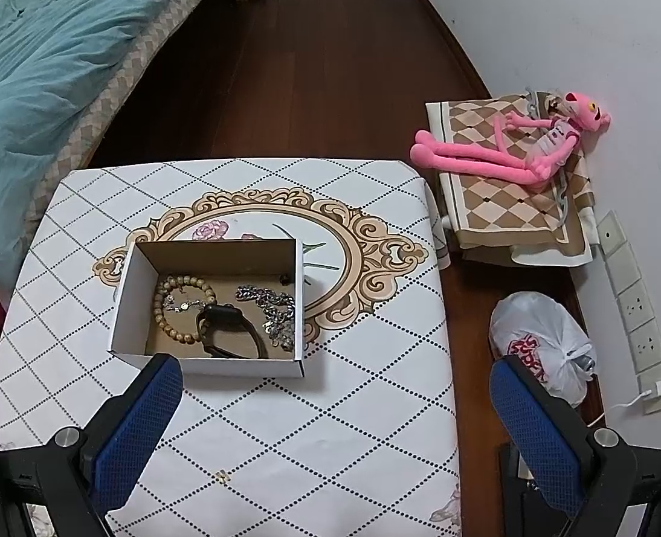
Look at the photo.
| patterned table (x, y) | (x=338, y=415) |
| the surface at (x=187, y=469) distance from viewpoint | 31 cm. |
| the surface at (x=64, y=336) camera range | 36 cm. |
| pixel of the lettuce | No lettuce in view. |
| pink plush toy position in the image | (x=507, y=170) |
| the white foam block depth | White foam block not visible. |
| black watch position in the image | (x=232, y=333) |
